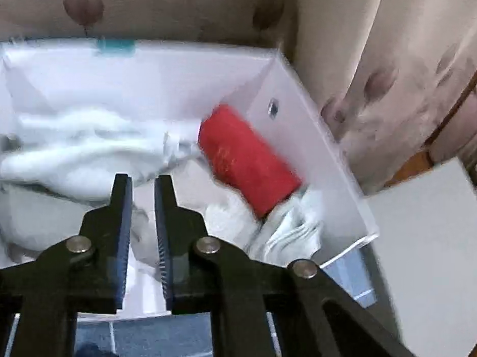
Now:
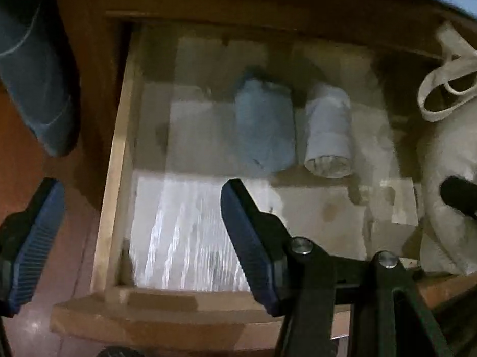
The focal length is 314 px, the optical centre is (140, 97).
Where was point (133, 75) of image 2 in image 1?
hidden
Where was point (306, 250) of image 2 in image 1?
on the gripper
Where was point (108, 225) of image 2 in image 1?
out of view
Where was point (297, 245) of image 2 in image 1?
on the gripper
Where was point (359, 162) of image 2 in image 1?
hidden
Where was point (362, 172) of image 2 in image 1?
hidden
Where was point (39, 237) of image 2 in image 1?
on the gripper
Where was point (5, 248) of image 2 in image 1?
on the gripper
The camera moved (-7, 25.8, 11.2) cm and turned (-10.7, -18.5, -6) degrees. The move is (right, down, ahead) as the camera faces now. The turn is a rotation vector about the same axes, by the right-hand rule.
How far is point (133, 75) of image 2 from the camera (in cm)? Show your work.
Same point in image 1: hidden, so can't triangulate
Estimated depth ~ 26.8 cm
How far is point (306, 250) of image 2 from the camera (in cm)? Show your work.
Same point in image 1: it moves with the camera, so can't triangulate
Estimated depth ~ 6.7 cm
